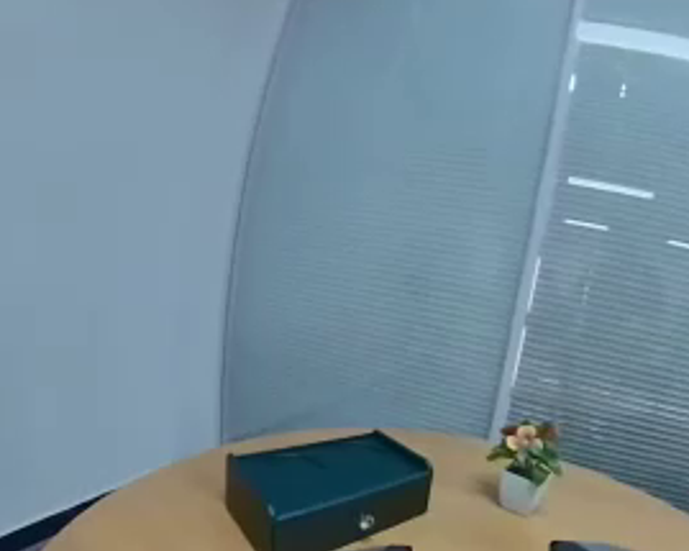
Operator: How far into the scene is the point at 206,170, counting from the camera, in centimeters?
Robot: around 149 cm
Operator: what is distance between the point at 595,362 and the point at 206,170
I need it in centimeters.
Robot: around 147 cm
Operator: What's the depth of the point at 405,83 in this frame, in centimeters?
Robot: around 125 cm
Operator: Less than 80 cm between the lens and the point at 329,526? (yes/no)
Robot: yes
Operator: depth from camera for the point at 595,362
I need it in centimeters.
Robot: around 88 cm
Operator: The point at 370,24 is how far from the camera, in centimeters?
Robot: around 135 cm
